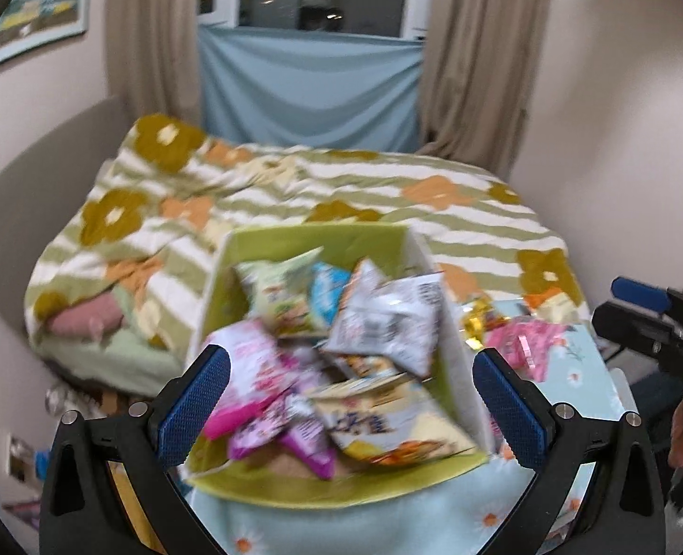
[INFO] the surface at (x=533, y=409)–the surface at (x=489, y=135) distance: 161.5 centimetres
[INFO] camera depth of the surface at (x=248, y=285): 30.9 centimetres
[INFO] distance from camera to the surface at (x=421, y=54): 110.4 centimetres
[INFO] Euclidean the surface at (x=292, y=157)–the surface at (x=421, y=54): 89.2 centimetres
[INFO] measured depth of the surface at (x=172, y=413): 6.6 centimetres
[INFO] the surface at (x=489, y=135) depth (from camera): 126.2 centimetres
